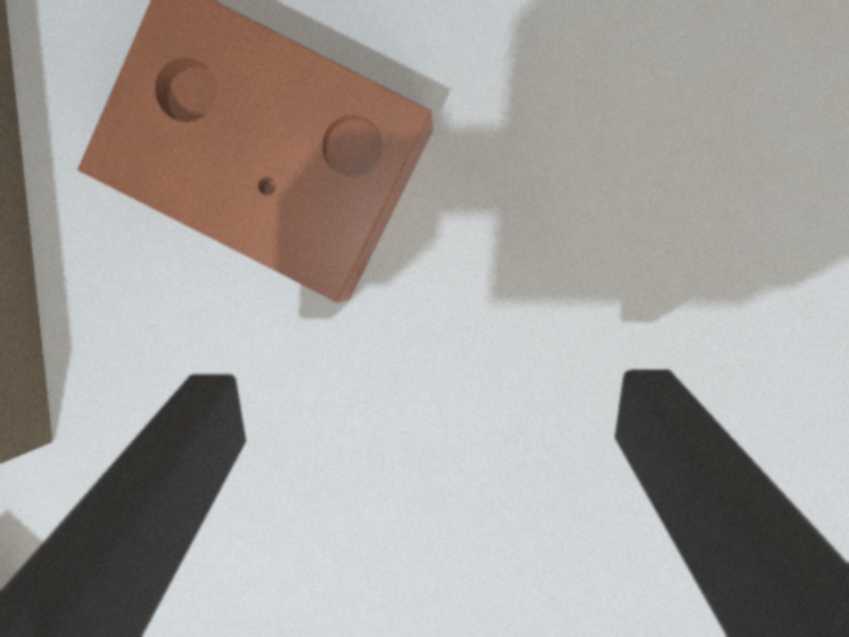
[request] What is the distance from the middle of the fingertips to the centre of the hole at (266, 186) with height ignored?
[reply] 62 mm
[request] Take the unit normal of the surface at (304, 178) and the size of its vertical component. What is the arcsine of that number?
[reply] 90°
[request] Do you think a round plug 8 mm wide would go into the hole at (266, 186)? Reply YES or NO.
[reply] NO
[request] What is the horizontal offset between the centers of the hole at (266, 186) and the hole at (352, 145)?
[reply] 22 mm
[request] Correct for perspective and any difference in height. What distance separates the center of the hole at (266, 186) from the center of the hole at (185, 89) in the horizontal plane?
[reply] 29 mm
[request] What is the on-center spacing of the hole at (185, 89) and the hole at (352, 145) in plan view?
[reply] 42 mm
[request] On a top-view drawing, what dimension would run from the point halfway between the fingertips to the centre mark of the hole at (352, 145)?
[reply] 60 mm
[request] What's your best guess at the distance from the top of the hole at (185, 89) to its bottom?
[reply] 6 mm
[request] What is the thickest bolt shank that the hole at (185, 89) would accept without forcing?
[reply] 15 mm
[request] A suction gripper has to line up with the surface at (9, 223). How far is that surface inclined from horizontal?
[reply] 90°
